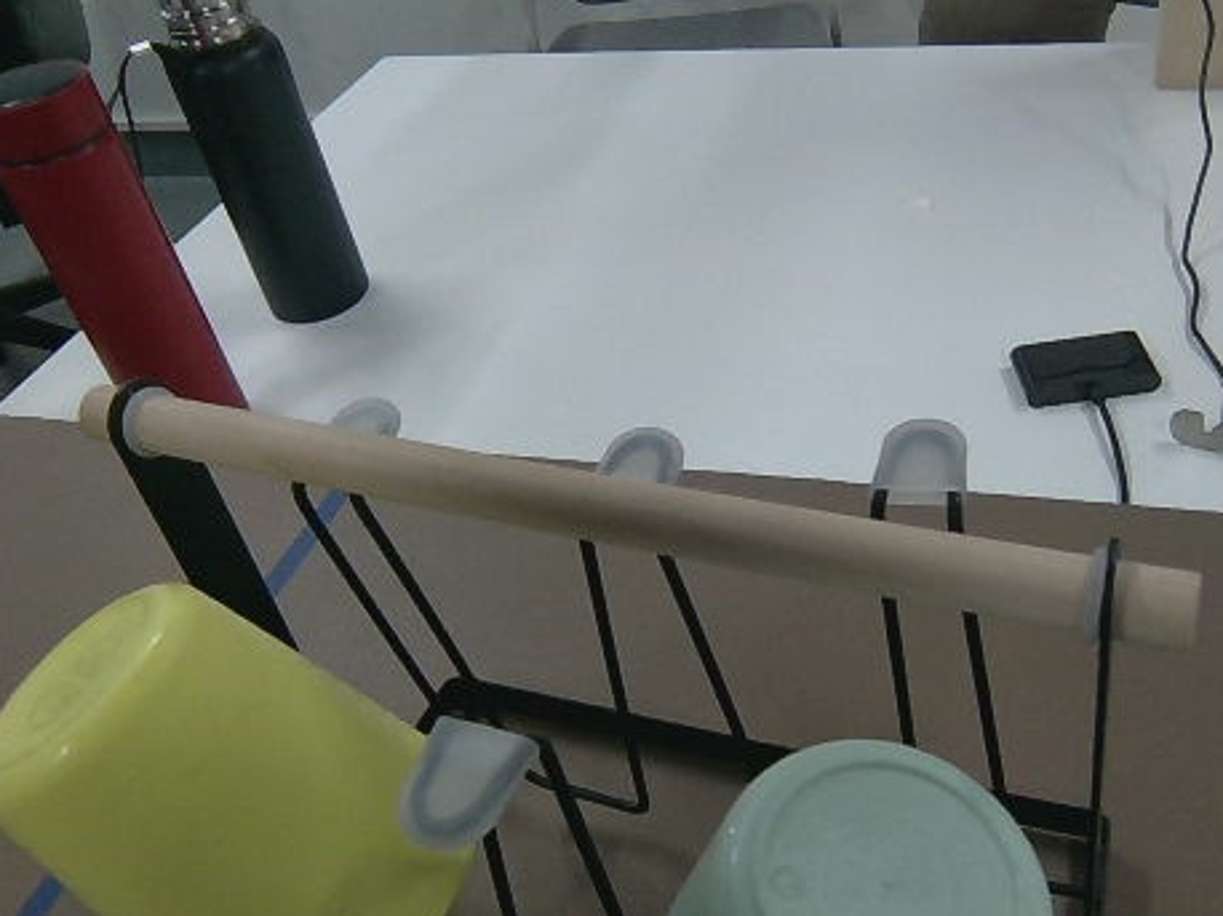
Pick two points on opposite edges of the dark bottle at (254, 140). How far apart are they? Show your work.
Real size ≈ 6.7 cm
Endpoints: (206, 161), (305, 119)
Size in the image = √((305 − 206)² + (161 − 119)²) = 108 px
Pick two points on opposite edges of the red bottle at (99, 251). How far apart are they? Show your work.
Real size ≈ 6.1 cm
Endpoints: (52, 274), (158, 223)
Size in the image = √((158 − 52)² + (274 − 223)²) = 118 px
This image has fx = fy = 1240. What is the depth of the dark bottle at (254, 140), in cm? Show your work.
Distance = focal length × real size ÷ size in the image = 1240 × 6.7 ÷ 108 = 76.9 cm
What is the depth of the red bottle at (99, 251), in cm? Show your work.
Distance = focal length × real size ÷ size in the image = 1240 × 6.1 ÷ 118 = 64.1 cm
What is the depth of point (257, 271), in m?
0.850
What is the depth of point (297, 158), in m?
0.807
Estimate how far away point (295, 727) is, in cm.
25.8
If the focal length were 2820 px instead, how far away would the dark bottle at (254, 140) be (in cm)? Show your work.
Distance = focal length × real size ÷ size in the image = 2820 × 6.7 ÷ 108 = 174.9 cm
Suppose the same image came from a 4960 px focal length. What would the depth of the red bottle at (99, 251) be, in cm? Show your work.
Distance = focal length × real size ÷ size in the image = 4960 × 6.1 ÷ 118 = 256.4 cm
